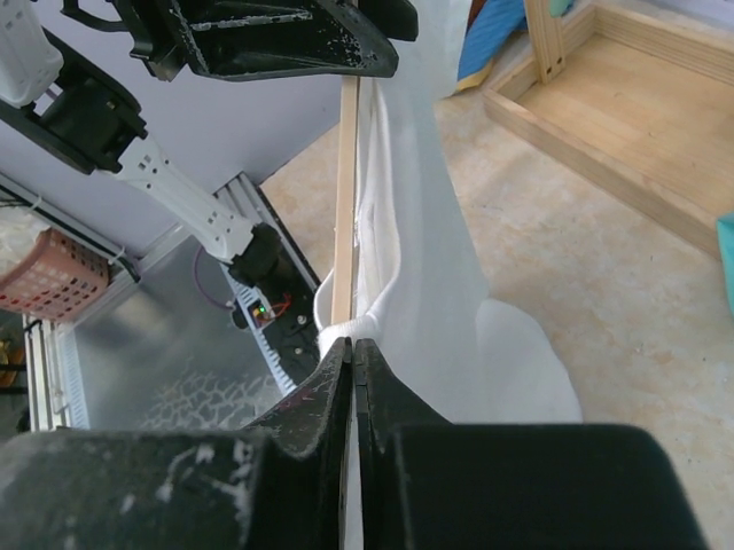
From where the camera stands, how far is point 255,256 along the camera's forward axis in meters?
0.628

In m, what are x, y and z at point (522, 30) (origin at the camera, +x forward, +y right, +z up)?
(0.792, 0.277, 0.443)

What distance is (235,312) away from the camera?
76.4 centimetres

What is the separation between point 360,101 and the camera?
0.188m

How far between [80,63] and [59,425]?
2.195 ft

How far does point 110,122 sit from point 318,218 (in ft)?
1.289

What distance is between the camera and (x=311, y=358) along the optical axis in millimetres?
666

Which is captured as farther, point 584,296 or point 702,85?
point 702,85

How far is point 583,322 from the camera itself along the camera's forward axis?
1.796 ft

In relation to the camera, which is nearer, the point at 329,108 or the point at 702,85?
the point at 702,85

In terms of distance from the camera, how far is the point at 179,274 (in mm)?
864

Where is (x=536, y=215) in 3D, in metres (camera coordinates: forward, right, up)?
(0.634, 0.240, 0.089)

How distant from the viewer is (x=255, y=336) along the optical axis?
2.383ft

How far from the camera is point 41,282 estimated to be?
820 mm

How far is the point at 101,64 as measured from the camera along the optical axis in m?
0.681

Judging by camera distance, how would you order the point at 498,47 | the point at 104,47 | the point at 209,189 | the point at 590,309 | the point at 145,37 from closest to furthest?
the point at 145,37
the point at 590,309
the point at 104,47
the point at 498,47
the point at 209,189

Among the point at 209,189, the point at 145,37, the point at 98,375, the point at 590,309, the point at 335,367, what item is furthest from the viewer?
the point at 209,189

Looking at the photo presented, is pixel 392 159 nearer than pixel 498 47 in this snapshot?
Yes

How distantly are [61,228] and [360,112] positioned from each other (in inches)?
32.03

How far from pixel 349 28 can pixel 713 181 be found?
593 millimetres

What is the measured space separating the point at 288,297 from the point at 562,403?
42.9cm

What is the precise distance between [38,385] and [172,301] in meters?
0.330

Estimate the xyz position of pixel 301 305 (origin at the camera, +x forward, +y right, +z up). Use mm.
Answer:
(716, -105, -42)
